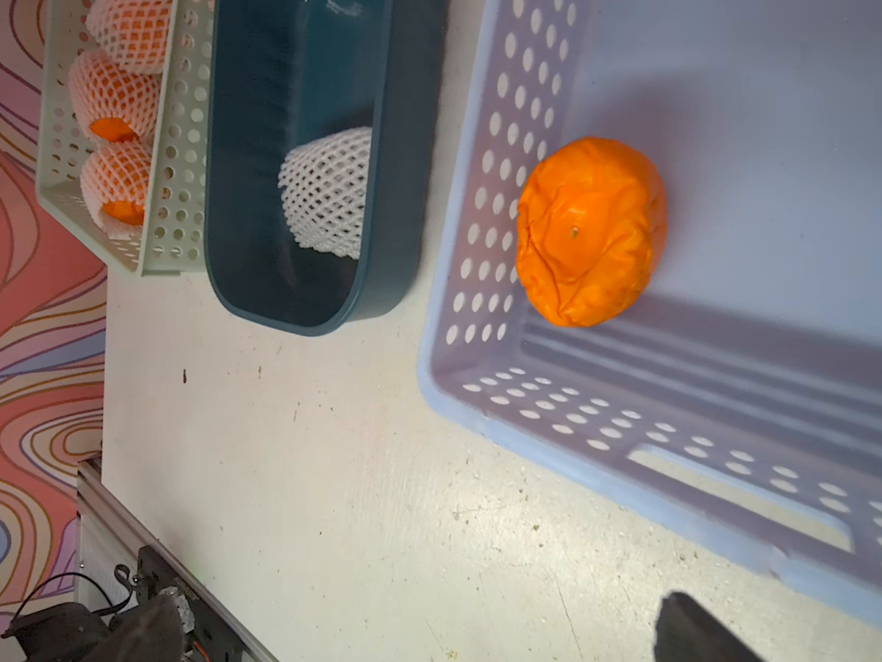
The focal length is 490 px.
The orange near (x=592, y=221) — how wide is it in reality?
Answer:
That'd be about 6.2 centimeters.
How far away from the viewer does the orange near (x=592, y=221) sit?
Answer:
Roughly 20.9 centimeters.
